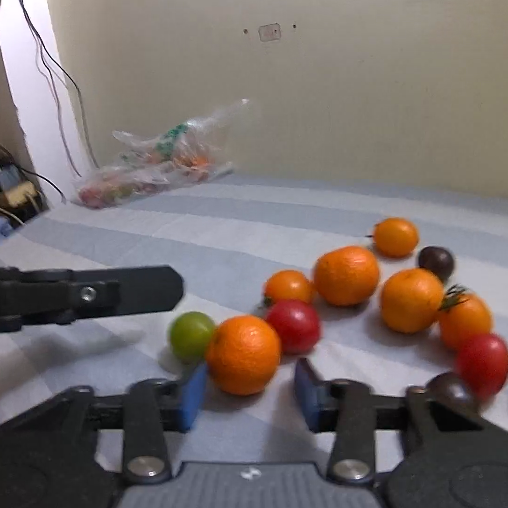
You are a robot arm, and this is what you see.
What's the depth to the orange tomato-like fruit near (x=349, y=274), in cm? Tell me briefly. The orange tomato-like fruit near (x=349, y=274) appears at a camera distance of 19.5 centimetres.
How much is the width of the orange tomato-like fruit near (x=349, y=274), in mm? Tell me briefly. To fit around the orange tomato-like fruit near (x=349, y=274), the fingers should spread 41 millimetres.
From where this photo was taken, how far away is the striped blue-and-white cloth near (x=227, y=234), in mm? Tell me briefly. The depth of the striped blue-and-white cloth near (x=227, y=234) is 346 millimetres.
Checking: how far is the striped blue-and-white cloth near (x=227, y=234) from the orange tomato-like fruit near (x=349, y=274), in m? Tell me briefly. The striped blue-and-white cloth near (x=227, y=234) and the orange tomato-like fruit near (x=349, y=274) are 0.175 metres apart.
